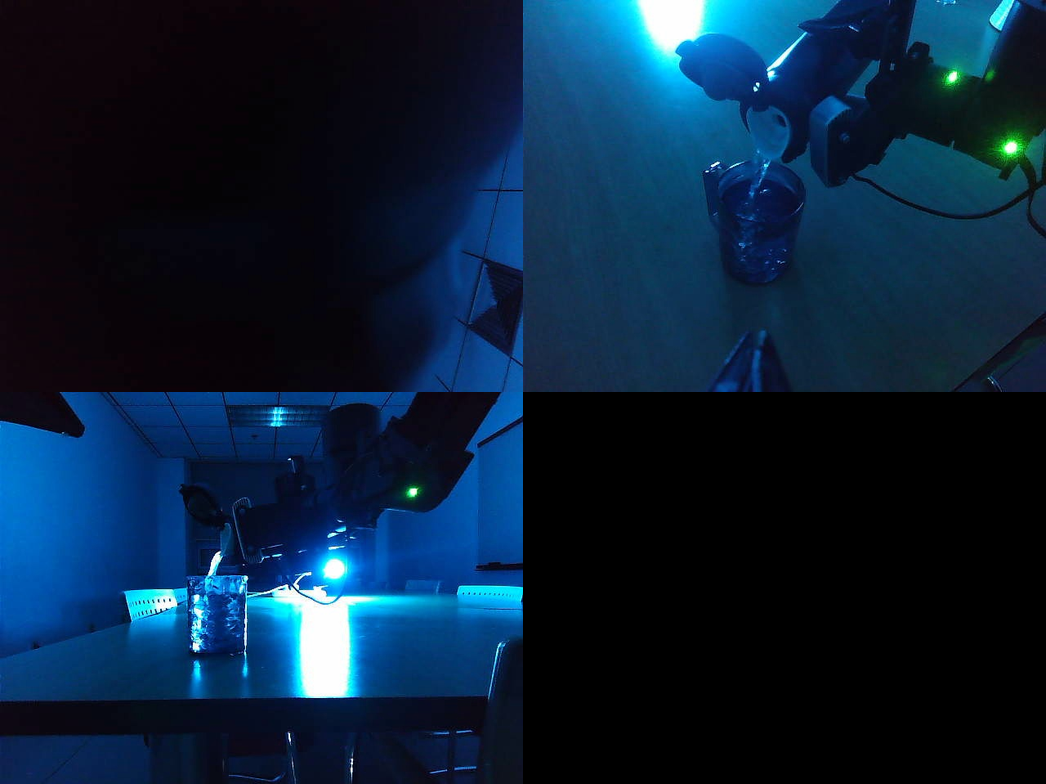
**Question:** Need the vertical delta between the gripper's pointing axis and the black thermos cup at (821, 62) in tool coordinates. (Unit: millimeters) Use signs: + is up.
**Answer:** +31

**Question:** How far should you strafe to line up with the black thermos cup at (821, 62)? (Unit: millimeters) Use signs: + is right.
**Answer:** +30

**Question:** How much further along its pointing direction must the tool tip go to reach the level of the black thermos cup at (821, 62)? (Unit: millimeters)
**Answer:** 239

